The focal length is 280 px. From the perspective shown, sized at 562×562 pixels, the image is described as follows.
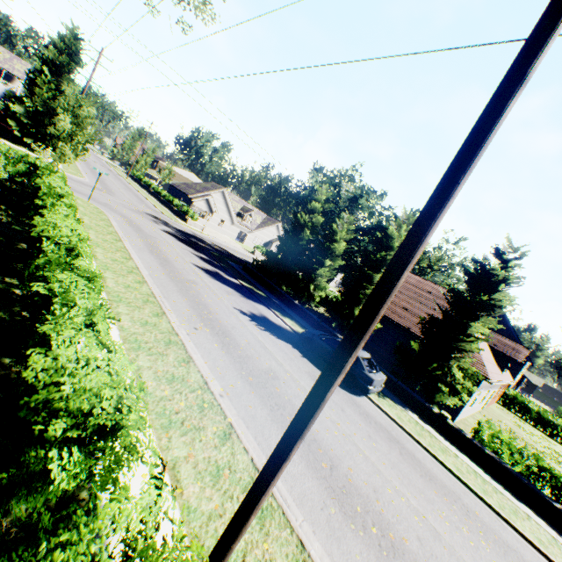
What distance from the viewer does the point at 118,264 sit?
12.4 metres

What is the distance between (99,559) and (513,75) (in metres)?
6.50

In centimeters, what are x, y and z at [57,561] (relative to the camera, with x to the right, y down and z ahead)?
(-166, 208, 209)

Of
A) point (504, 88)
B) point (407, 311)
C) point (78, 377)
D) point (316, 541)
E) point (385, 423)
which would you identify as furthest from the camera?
point (407, 311)

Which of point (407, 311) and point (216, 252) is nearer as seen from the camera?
point (407, 311)

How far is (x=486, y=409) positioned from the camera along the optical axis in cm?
2781

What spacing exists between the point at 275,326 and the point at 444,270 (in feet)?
144

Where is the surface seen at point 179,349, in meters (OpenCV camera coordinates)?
(-3.14, 2.11, 8.70)

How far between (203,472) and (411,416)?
40.5 feet

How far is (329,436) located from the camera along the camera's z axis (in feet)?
28.7

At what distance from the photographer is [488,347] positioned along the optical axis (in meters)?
26.0

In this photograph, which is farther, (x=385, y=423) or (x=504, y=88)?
(x=385, y=423)

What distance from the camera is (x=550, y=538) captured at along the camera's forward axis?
32.4 feet

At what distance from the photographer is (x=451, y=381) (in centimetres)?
1591

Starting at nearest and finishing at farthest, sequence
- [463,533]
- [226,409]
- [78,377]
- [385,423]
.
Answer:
[78,377] → [226,409] → [463,533] → [385,423]

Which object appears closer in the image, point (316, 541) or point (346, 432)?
point (316, 541)

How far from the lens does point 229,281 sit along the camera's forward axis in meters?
21.0

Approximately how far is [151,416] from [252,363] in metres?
5.10

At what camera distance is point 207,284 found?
17.1 metres

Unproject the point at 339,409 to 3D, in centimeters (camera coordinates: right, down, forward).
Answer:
(225, 496, 1083)

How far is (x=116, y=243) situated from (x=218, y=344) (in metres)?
8.90

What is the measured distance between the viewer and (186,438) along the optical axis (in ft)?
18.9

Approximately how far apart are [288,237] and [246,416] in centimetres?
1960
